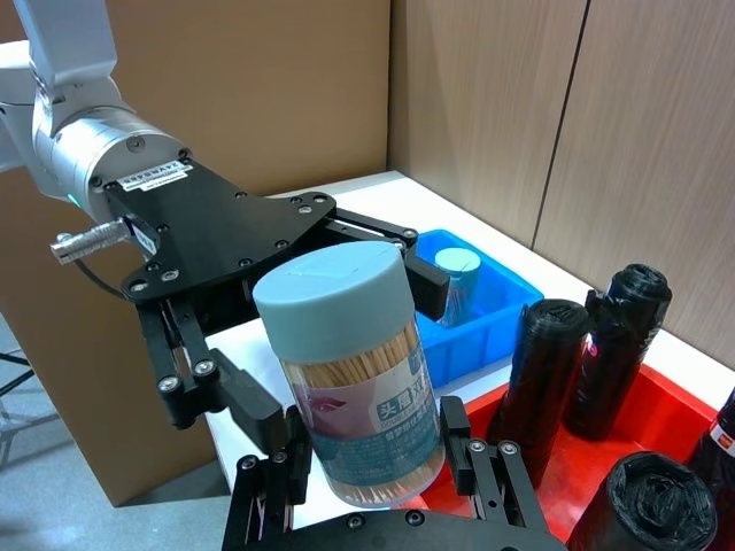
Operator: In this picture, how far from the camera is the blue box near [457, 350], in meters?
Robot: 0.426 meters.
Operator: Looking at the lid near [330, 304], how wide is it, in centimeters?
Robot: 4.2 centimeters.
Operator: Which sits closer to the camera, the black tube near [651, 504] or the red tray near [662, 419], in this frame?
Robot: The black tube.
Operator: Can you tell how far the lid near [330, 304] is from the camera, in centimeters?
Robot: 11.8 centimeters.
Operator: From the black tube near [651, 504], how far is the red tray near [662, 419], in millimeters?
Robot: 220 millimeters.
